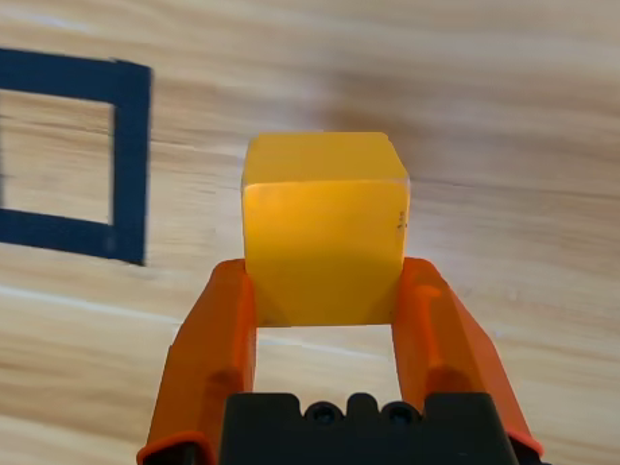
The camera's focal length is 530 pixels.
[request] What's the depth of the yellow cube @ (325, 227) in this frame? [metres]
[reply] Maybe 0.129 m.
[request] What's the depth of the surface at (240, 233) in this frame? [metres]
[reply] Maybe 0.269 m.
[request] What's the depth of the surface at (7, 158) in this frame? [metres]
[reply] Maybe 0.272 m.
